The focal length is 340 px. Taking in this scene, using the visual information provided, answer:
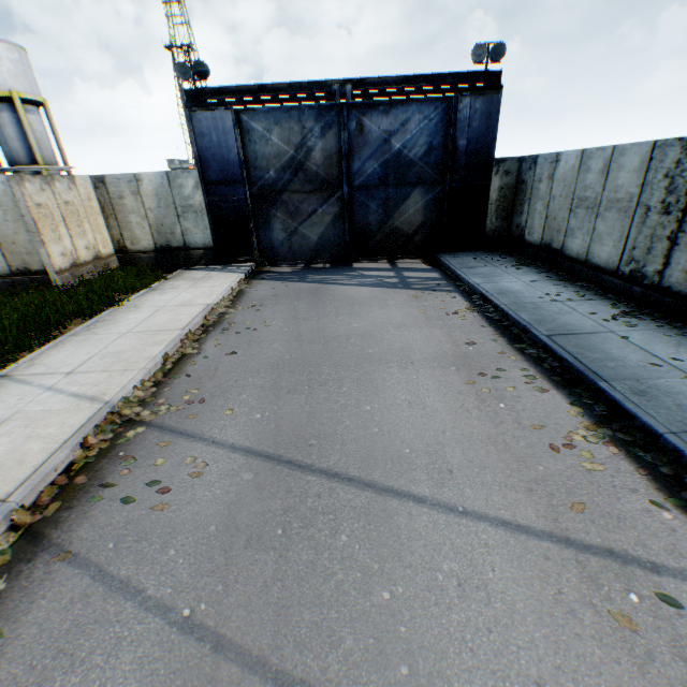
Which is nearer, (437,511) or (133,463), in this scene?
(437,511)

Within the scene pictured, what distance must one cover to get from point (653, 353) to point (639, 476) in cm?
320

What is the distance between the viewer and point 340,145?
12.8 m

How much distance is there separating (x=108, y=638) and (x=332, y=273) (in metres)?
11.6

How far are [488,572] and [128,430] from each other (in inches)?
198

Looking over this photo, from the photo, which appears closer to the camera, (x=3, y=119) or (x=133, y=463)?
(x=133, y=463)

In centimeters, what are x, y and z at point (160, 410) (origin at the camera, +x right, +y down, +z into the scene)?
(-297, 109, 557)

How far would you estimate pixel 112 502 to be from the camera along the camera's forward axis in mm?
3975

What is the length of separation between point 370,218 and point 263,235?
14.6 ft

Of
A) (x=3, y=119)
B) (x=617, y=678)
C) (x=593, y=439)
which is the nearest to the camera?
(x=617, y=678)

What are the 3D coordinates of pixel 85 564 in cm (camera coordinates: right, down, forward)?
(-251, 214, 334)

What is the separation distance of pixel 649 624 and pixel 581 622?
20.1 inches

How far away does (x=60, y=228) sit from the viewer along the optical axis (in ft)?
37.9

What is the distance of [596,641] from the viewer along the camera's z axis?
2594 mm

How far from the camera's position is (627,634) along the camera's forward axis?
103 inches

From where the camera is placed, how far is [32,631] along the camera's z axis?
2.84 metres

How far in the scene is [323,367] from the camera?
657cm

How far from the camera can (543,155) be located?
449 inches

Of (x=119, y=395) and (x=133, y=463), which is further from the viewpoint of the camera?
(x=119, y=395)

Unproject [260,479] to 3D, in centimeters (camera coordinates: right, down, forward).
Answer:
(-101, 165, 418)

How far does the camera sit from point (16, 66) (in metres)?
23.8

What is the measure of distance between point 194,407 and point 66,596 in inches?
111

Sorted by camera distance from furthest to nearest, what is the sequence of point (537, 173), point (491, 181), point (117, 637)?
point (491, 181) > point (537, 173) > point (117, 637)
